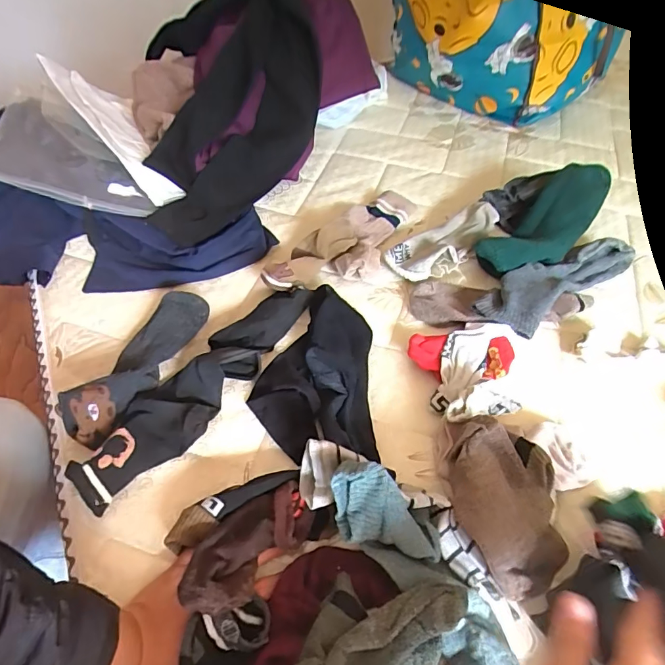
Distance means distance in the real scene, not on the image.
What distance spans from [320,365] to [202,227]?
0.285m

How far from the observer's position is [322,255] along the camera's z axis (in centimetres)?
64.4

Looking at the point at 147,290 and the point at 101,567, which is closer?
the point at 101,567

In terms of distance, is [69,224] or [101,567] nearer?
[101,567]

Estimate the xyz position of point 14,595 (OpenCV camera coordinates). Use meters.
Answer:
(-0.204, 0.168, 0.287)

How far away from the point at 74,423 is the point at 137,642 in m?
0.222

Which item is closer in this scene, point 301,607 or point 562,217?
point 301,607

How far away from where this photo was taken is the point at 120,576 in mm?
432

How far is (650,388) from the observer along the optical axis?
20.91 inches

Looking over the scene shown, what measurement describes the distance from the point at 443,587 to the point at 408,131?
30.64 inches

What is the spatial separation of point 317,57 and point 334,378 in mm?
486

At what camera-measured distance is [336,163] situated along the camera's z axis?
79.9 centimetres

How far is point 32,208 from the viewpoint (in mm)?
621

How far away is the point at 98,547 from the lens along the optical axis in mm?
442

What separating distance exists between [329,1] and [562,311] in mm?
552

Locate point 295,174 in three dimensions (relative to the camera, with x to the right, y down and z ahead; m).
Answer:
(-0.061, -0.262, 0.741)

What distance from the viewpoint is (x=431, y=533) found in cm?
40.1

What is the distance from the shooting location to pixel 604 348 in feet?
1.818

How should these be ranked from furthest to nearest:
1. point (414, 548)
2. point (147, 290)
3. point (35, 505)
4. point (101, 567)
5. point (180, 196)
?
1. point (180, 196)
2. point (147, 290)
3. point (35, 505)
4. point (101, 567)
5. point (414, 548)

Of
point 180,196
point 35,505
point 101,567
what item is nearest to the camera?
point 101,567

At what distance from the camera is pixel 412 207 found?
0.719 metres

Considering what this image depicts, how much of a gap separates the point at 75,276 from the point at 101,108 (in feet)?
1.028

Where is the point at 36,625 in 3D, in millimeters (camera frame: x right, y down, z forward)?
(-190, 188, 288)
